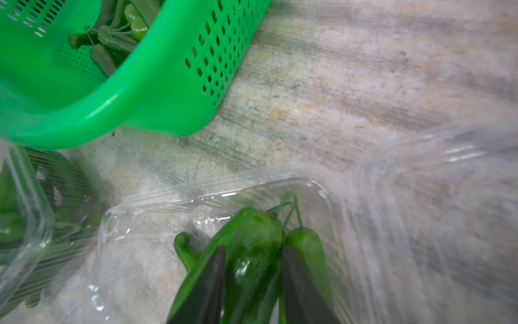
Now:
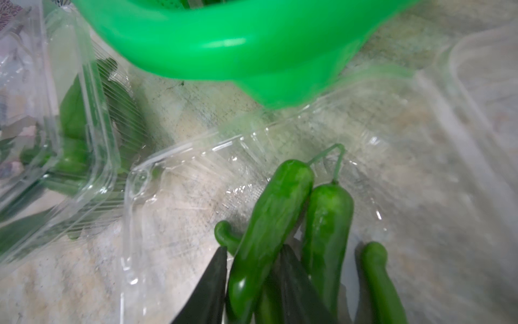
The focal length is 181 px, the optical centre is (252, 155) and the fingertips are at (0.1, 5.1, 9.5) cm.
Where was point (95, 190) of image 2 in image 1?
[33, 247]
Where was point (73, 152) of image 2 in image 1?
[12, 223]
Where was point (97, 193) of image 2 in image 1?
[36, 249]
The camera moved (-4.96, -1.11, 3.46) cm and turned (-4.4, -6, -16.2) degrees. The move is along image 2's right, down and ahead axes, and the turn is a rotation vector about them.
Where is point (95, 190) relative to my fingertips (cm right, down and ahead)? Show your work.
In image 1: (33, 247)
Lens distortion: small
With the camera's turn undone = (33, 247) rotated by (4.4, 6, 16.2) degrees = (66, 168)
Parallax in x = 66 - 95 = -29 px
Pixels from centre = 66 - 252 = -186 px
Depth = (focal length * move right - pixels from centre * move ahead) / parallax = (181 * (-4.96) - (-186) * 3.46) / (-29) = (-897.76 - (-643.56)) / (-29) = -254.2 / (-29) = 8.8 cm
Right of the camera = (x - centre x) * depth / focal length = (95 - 252) * 8.8 / 181 = -7.6 cm
Down from the camera = (y - centre y) * depth / focal length = (190 - 155) * 8.8 / 181 = 1.7 cm
Offset = (right, down, depth) - fingertips = (-7.6, 1.7, 8.8) - (0.1, 5.1, 9.5) = (-7.7, -3.4, -0.7) cm
Between the fingers? no
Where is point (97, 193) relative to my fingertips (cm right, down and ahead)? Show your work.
In image 1: (36, 249)
Lens distortion: small
With the camera's turn undone = (36, 249) rotated by (4.4, 6, 16.2) degrees = (68, 171)
Parallax in x = 68 - 97 = -29 px
Pixels from centre = 68 - 252 = -184 px
Depth = (focal length * move right - pixels from centre * move ahead) / parallax = (181 * (-4.96) - (-184) * 3.46) / (-29) = (-897.76 - (-636.64)) / (-29) = -261.12 / (-29) = 9.0 cm
Right of the camera = (x - centre x) * depth / focal length = (97 - 252) * 9.0 / 181 = -7.7 cm
Down from the camera = (y - centre y) * depth / focal length = (193 - 155) * 9.0 / 181 = 1.9 cm
Offset = (right, down, depth) - fingertips = (-7.7, 1.9, 9.0) - (0.1, 5.1, 9.5) = (-7.8, -3.2, -0.5) cm
Between the fingers? no
